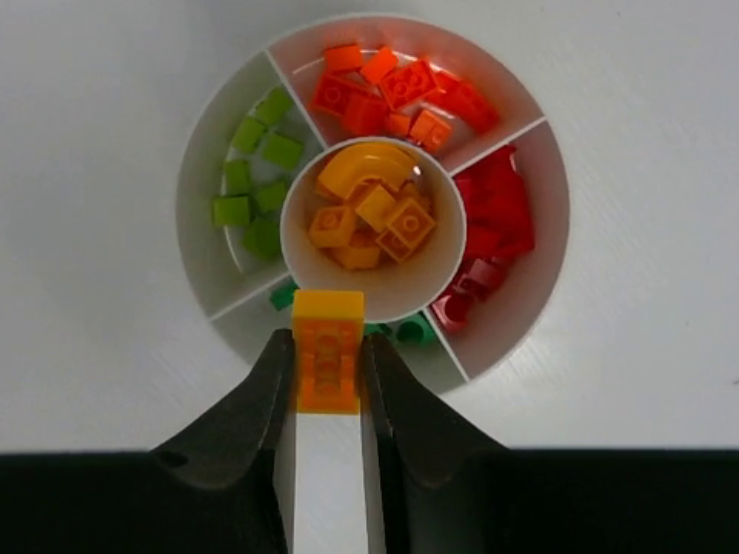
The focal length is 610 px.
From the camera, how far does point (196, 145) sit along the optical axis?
8.79 inches

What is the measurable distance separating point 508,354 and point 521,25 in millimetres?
167

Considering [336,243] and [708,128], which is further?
[708,128]

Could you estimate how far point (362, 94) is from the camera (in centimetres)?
26.2

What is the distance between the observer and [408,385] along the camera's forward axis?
4.14 inches

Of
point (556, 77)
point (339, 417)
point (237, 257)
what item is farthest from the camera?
point (339, 417)

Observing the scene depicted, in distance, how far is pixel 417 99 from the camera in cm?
26.3

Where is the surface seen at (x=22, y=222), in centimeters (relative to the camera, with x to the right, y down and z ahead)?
(-18.5, -2.9, 31.2)

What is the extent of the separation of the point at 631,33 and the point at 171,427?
0.32 meters

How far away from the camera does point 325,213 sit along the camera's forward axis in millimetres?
265

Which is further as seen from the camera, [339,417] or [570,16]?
[339,417]

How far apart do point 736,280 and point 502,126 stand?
0.584ft

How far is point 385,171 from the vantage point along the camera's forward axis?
0.850ft

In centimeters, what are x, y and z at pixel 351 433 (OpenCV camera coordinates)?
(-1.0, 8.7, 34.3)

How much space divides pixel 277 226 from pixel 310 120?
7.8 centimetres

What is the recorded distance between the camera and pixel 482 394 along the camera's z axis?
339mm

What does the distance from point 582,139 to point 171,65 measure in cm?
21.1

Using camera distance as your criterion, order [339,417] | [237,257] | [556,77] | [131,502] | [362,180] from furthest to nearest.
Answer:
[339,417], [556,77], [237,257], [362,180], [131,502]

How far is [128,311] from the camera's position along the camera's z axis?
32.4 centimetres

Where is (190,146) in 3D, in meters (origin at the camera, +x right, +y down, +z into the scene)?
(-0.066, -0.048, 0.218)

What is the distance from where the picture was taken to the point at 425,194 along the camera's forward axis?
262mm

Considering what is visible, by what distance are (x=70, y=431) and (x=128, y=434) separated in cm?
3.4

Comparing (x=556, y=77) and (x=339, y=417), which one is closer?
(x=556, y=77)
